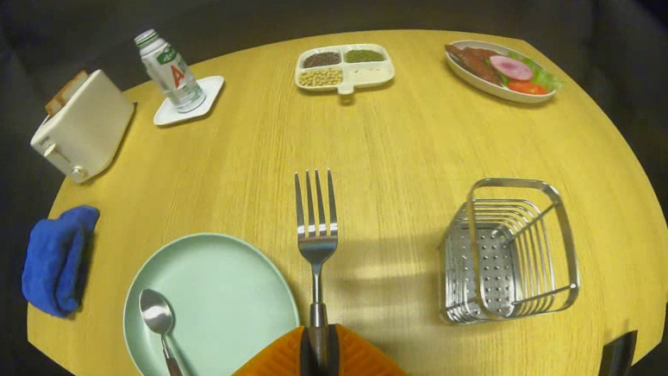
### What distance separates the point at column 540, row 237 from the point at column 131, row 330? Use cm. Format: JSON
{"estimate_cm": 44.9}

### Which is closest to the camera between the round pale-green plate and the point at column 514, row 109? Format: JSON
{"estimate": "round pale-green plate"}

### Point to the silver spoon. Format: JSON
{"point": [162, 325]}

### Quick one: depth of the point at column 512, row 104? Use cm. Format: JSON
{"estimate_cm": 36.0}

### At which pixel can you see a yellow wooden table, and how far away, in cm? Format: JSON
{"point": [402, 131], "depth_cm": 34.8}

